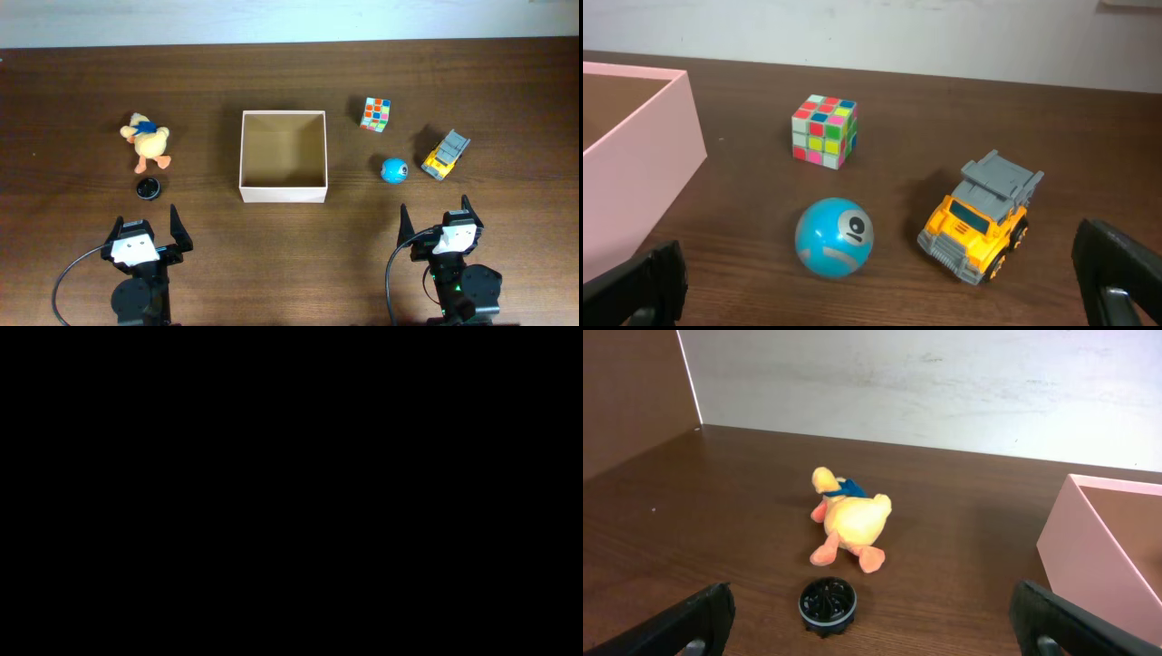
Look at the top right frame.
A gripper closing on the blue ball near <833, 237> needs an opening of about 0.06 meters.
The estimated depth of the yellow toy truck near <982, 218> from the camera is 0.25 meters.
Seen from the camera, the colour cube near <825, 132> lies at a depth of 0.36 meters.
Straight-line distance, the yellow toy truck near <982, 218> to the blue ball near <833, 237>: 0.11 meters.
